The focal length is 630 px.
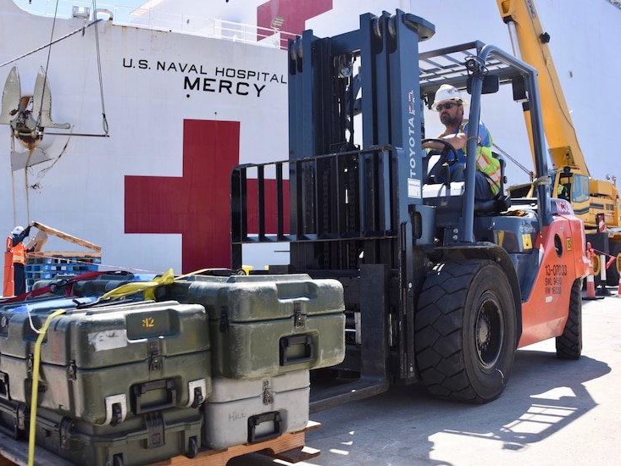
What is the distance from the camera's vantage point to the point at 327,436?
13.1 feet

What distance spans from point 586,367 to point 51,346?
17.7 ft

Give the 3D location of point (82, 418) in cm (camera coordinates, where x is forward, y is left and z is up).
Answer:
(239, 87, -70)

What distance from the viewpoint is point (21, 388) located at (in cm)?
273

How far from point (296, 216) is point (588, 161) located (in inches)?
841

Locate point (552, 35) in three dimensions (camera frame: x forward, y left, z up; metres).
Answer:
(22.00, -8.37, 6.84)

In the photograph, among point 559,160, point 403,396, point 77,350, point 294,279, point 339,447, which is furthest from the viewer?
point 559,160

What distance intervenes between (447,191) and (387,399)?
1.75 meters

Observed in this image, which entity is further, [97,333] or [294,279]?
[294,279]

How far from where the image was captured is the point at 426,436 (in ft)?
12.9

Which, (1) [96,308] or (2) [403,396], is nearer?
(1) [96,308]

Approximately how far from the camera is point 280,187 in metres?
4.84

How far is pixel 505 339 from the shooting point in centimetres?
501

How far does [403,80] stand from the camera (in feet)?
15.3

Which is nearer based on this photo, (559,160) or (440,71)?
(440,71)

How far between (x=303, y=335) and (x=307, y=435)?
1.28 meters

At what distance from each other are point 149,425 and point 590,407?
3.46 m

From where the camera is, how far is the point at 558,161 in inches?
605

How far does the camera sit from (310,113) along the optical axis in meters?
5.14

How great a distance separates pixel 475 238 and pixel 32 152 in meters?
9.32

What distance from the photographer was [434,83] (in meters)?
6.29

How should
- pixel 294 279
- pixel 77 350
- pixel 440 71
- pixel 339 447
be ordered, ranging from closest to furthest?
pixel 77 350
pixel 294 279
pixel 339 447
pixel 440 71

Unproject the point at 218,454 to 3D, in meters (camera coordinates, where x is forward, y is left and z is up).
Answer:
(2.87, 0.42, -1.01)
